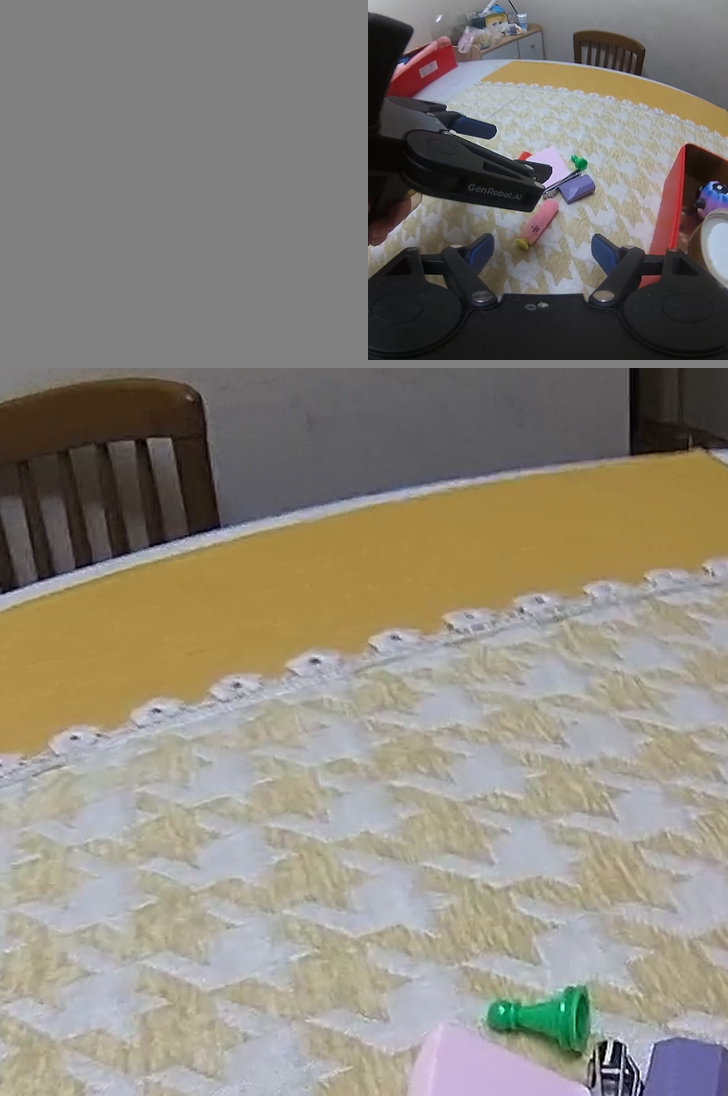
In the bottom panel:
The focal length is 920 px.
Say the depth of the wooden chair at x=39, y=483. (in millimetres) No need to be exact.
1063 mm.

Need depth of the green pawn at x=539, y=1013 from the camera. (in millimetres) No need to be exact.
217 mm.

What's the camera's distance to the surface at x=95, y=1020, in millimetres? No need to be exact.
245 mm.

If I drew a straight line from the wooden chair at x=39, y=483 to the green pawn at x=539, y=1013, how long would it be, in millimetres? No need to be exact.
1029 mm.

Give me the range from the camera to the surface at x=671, y=538. (in millimetres) No need to be exact.
470 mm.

